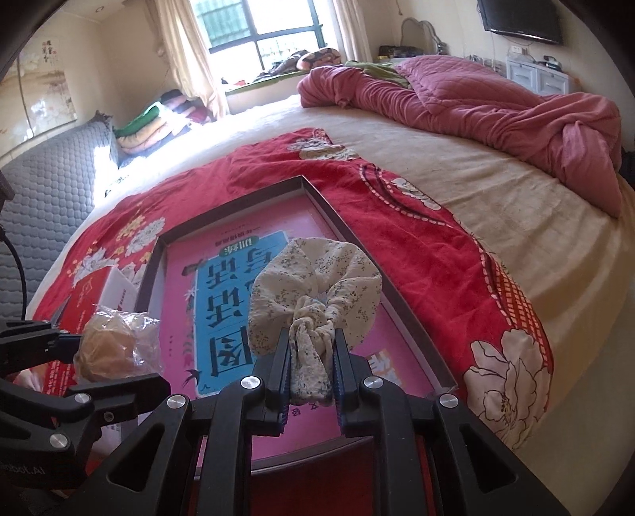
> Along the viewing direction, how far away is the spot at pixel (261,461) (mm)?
Approx. 115 mm
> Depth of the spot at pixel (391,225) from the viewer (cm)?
Approx. 24.3 cm
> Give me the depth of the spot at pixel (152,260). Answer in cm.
Approx. 26.7 cm
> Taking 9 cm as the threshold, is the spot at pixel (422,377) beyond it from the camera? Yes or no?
Yes
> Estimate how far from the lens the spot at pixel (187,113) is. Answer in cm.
Approx. 170.6 cm
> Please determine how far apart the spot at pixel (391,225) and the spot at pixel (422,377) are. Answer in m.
Approx. 0.158 m
